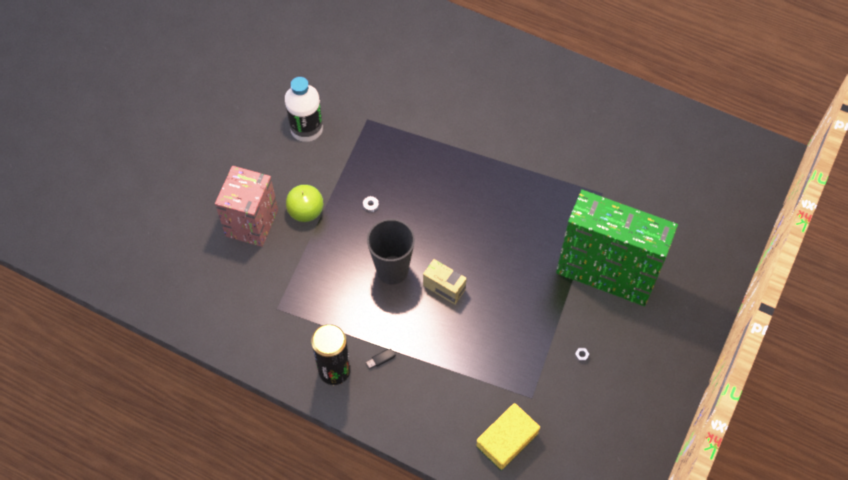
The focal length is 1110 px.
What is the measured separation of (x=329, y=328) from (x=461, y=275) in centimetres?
26.2

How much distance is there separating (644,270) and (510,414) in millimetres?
313

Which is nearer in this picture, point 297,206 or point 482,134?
point 297,206

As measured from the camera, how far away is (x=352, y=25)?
215.3cm

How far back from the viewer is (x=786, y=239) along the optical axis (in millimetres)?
1581

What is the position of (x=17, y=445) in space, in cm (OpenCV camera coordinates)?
(-96.7, 48.9, 264.6)

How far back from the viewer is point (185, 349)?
6.031 feet

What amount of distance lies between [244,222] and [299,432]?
937 millimetres

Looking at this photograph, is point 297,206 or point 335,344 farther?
point 297,206

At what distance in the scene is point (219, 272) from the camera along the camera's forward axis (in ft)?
6.248

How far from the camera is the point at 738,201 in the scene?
197.1 cm

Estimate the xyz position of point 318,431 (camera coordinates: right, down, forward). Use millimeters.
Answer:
(-253, 458, 2663)

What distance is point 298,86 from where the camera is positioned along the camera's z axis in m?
1.919

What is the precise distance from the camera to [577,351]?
5.994ft

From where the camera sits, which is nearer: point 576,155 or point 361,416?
point 361,416

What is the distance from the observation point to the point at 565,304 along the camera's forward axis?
187.8 cm

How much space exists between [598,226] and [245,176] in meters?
0.590
